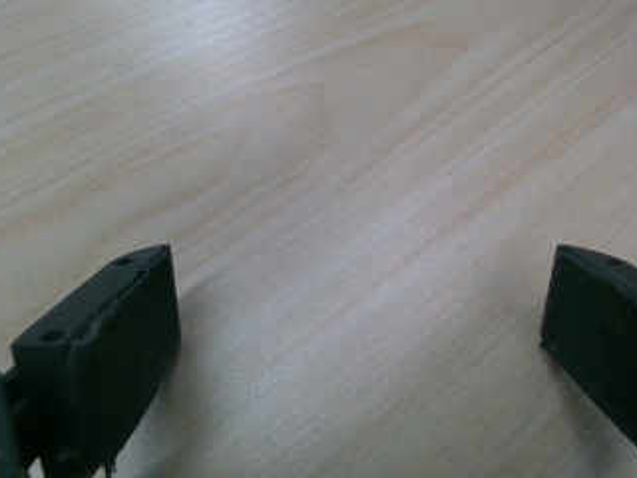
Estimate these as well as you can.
**Which has the larger distance to the camera, point x=154, y=355 or point x=204, y=72?**
point x=204, y=72

**How far back from the lens is point x=454, y=76 (cm)? Number only.**
14.4

**What's the range from the camera to point x=6, y=355 (cm)? Number only.**
10.1

**Need depth of point x=586, y=239 from the camera. I need it in cm. Number only.**
11.5

**What's the distance to point x=44, y=241 from the camera position (cm)? Number only.**
11.5

**At what distance from the camera does point x=190, y=335 appear (cm)? Number only.**
10.3

